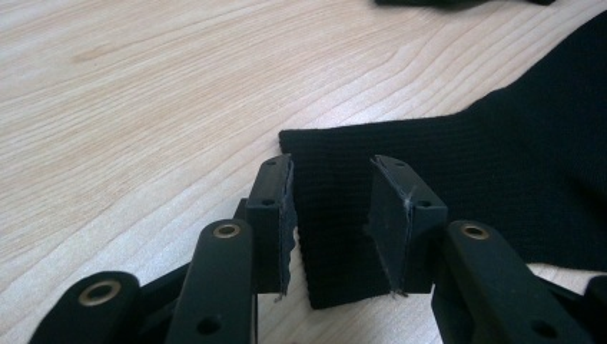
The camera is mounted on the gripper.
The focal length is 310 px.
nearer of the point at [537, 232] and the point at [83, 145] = point at [537, 232]
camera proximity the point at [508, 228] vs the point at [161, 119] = point at [508, 228]
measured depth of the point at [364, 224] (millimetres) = 106
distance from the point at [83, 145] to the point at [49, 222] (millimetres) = 37
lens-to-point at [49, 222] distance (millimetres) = 123
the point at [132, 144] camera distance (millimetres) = 142
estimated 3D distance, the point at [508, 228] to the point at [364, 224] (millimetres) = 53
